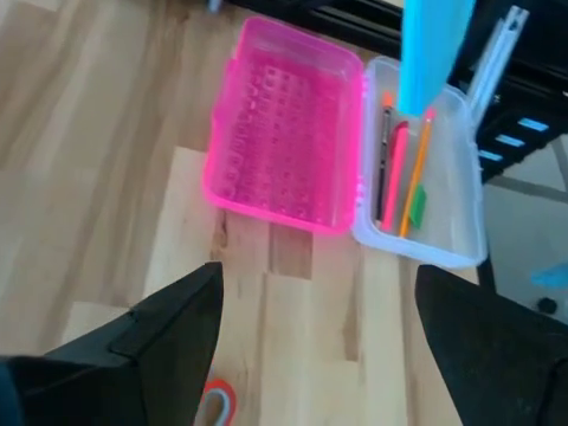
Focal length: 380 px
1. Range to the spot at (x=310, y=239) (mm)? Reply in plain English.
Around 352 mm.
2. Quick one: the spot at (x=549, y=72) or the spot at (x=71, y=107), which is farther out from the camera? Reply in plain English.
The spot at (x=549, y=72) is deeper.
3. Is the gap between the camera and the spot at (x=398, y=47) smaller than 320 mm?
no
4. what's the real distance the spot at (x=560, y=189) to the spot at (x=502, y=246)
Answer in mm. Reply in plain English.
Around 581 mm, point to point.
